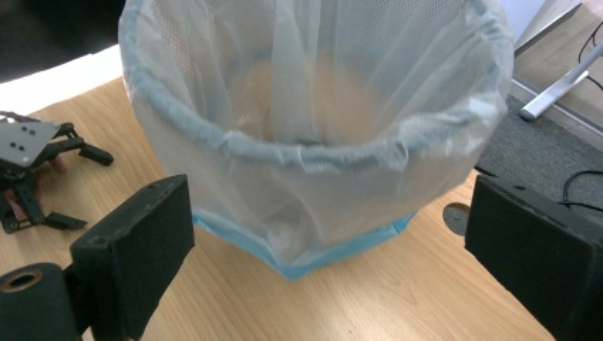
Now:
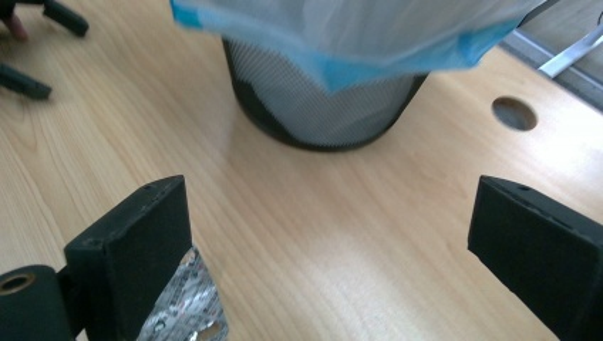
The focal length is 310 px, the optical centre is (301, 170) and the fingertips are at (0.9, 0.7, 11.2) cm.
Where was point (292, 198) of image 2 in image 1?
[275, 310]
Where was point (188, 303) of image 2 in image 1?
out of view
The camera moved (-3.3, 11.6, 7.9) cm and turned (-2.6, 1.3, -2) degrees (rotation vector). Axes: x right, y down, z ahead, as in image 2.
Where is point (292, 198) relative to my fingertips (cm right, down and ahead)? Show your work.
Same point in image 1: (275, 310)
Lens distortion: small
Corrected for the turn = (275, 310) rotated by (2.6, -1.3, 2) degrees = (264, 293)
Shift in y = 293 - 198 = 95 px
Pixels from centre = 293 - 170 = 123 px
Depth = (focal length × move down - pixels from centre × move ahead) / shift = (310 × 11.6 - 123 × 7.9) / 95 = (3596 - 971.7) / 95 = 2624.3 / 95 = 27.6 cm
Right of the camera = (x - centre x) × depth / focal length = (292 - 301) × 27.6 / 310 = -0.8 cm
Down from the camera = (y - centre y) × depth / focal length = (198 - 170) × 27.6 / 310 = 2.5 cm
Offset = (right, down, depth) - fingertips = (-0.8, 2.5, 27.6) - (0.9, 0.7, 11.2) = (-1.7, 1.8, 16.4) cm
Is that point where the fingertips would close? no
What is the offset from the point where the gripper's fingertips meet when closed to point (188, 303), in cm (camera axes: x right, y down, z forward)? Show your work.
Same point in image 1: out of view, so can't triangulate
Depth ≈ 22.0 cm
Right of the camera = (x - centre x) × depth / focal length = (188 - 301) × 22.0 / 310 = -8.0 cm
Down from the camera = (y - centre y) × depth / focal length = (303 - 170) × 22.0 / 310 = 9.4 cm
Offset = (right, down, depth) - fingertips = (-8.0, 9.4, 22.0) - (0.9, 0.7, 11.2) = (-8.9, 8.7, 10.8) cm
Is that point where the fingertips would close? no
